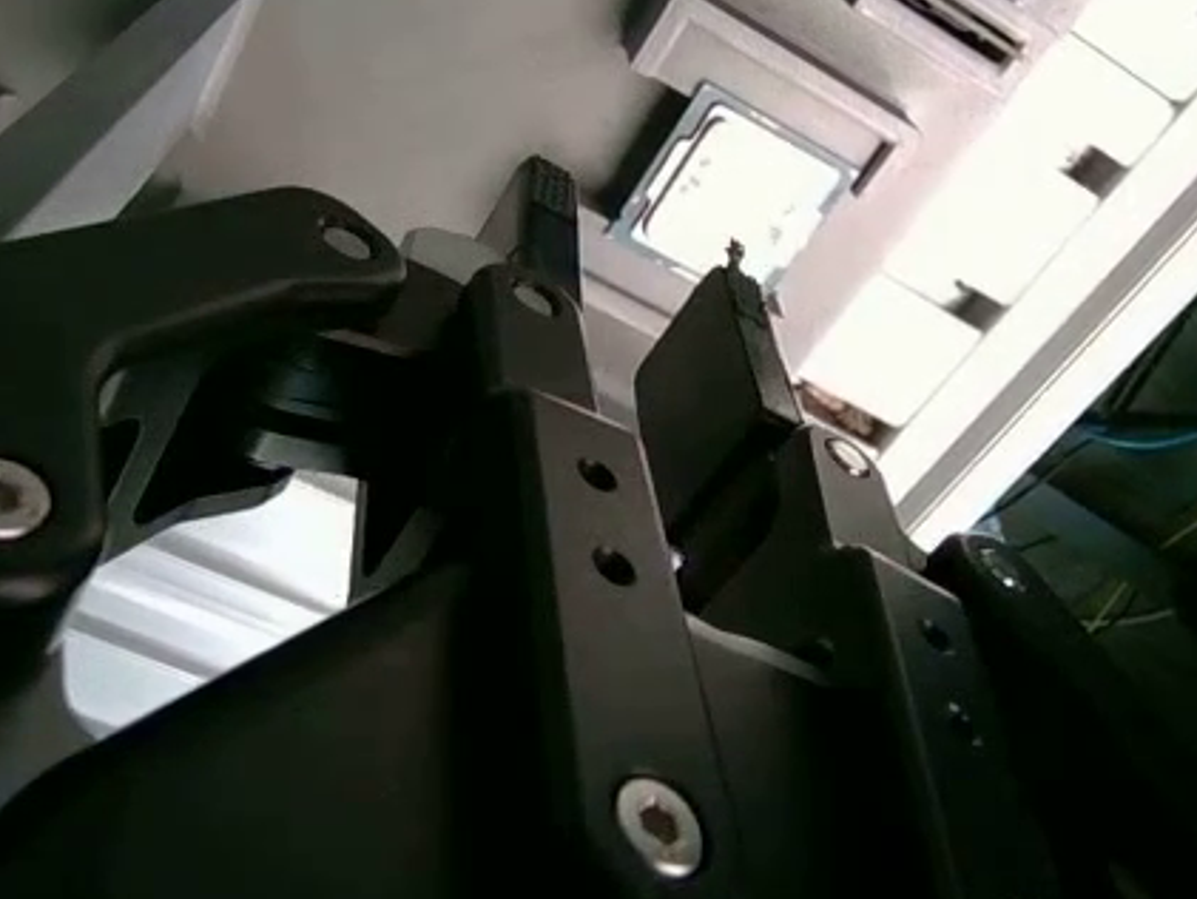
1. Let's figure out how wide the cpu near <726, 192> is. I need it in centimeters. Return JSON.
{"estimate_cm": 3.7}
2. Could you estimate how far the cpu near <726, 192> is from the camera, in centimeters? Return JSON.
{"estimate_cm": 22.6}
